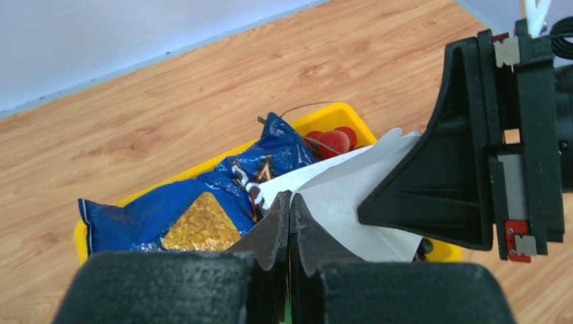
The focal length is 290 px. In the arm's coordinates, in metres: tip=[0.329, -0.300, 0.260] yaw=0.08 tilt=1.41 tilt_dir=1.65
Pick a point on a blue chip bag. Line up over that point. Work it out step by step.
Blue chip bag: pixel (130, 227)
Where the gripper would land: (293, 275)
Gap right in the image ≈ -0.151 m
Gap up in the image ≈ 0.023 m
Image right, in the arm's axes = (cos(yaw), sin(yaw)) = (cos(0.08), sin(0.08)) = (0.997, 0.080)
Image up, in the arm's axes = (-sin(yaw), cos(yaw)) = (-0.080, 0.997)
Move = gap right × image right + gap up × image up = -0.151 × (0.997, 0.080) + 0.023 × (-0.080, 0.997) = (-0.152, 0.011) m
Target = tip + move = (0.329, -0.300) + (-0.152, 0.011) = (0.177, -0.289) m
Length of the move = √((-0.152)² + 0.011²) = 0.152 m
Already lined up (within 0.02 m)? 0.152 ≥ 0.02, so no
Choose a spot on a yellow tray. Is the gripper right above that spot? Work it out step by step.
Yellow tray: pixel (337, 115)
Where the gripper would land: (293, 275)
Gap right in the image ≈ 0.061 m
Gap up in the image ≈ 0.202 m
Image right, in the arm's axes = (cos(yaw), sin(yaw)) = (cos(0.08), sin(0.08)) = (0.997, 0.080)
Image up, in the arm's axes = (-sin(yaw), cos(yaw)) = (-0.080, 0.997)
Move = gap right × image right + gap up × image up = 0.061 × (0.997, 0.080) + 0.202 × (-0.080, 0.997) = (0.045, 0.206) m
Target = tip + move = (0.329, -0.300) + (0.045, 0.206) = (0.374, -0.094) m
Length of the move = √(0.045² + 0.206²) = 0.211 m
Lined up (within 0.02 m)? 0.211 ≥ 0.02, so no
